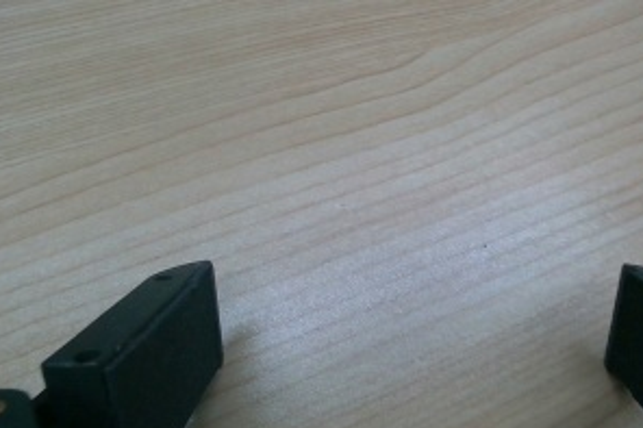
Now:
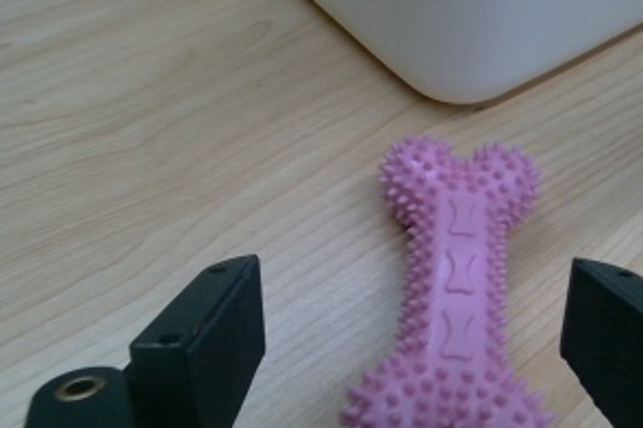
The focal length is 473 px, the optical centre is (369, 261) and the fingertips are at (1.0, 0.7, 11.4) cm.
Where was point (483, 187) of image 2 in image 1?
out of view
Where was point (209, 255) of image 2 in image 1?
[506, 82]
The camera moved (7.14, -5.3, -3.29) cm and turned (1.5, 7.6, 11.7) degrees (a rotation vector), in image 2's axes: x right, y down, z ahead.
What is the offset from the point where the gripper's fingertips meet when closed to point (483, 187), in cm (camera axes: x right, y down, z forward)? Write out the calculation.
In image 1: out of view, so can't triangulate
Estimated depth ≈ 16.1 cm
Right of the camera = (x - centre x) · depth / focal length = (483 - 369) · 16.1 / 473 = 3.9 cm
Down from the camera = (y - centre y) · depth / focal length = (187 - 261) · 16.1 / 473 = -2.5 cm
Offset = (right, down, depth) - fingertips = (3.9, -2.5, 16.1) - (1.0, 0.7, 11.4) = (2.9, -3.2, 4.7) cm
Between the fingers? no
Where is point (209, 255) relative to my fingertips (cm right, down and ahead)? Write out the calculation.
In image 1: (506, 82)
Lens distortion: small
With the camera's turn undone = (506, 82) rotated by (-1.5, -7.6, -11.7) degrees = (403, 83)
Disparity in x = 403 - 209 = 194 px
Pixels from centre = 403 - 369 = 34 px
Depth = (focal length · move right - pixels from centre · move ahead) / disparity = (473 · 7.14 - 34 · (-3.29)) / 194 = (3377.22 - (-111.86)) / 194 = 3489.08 / 194 = 18.0 cm
Right of the camera = (x - centre x) · depth / focal length = (209 - 369) · 18.0 / 473 = -6.1 cm
Down from the camera = (y - centre y) · depth / focal length = (255 - 261) · 18.0 / 473 = -0.2 cm
Offset = (right, down, depth) - fingertips = (-6.1, -0.2, 18.0) - (1.0, 0.7, 11.4) = (-7.1, -0.9, 6.6) cm
Between the fingers? no
